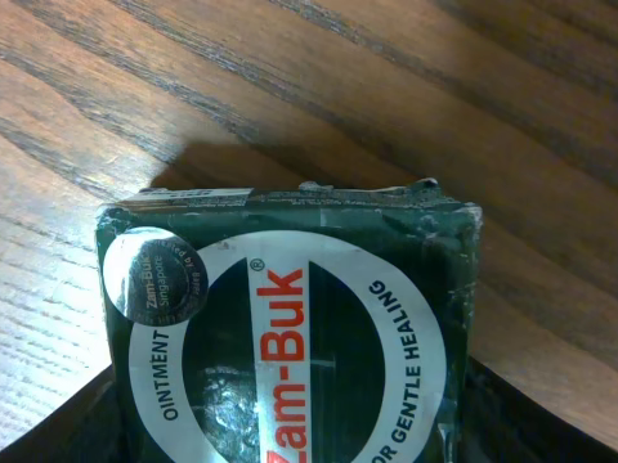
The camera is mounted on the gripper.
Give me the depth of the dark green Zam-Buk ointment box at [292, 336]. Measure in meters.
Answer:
Maybe 0.069 meters.
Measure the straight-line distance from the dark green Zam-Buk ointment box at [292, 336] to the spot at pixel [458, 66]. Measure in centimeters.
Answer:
Straight line: 6.0 centimeters.
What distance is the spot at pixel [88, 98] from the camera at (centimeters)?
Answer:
It's 8.3 centimeters away.
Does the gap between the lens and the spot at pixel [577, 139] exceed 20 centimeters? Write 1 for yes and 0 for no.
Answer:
0
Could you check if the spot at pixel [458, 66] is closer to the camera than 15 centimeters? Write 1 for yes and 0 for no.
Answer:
1
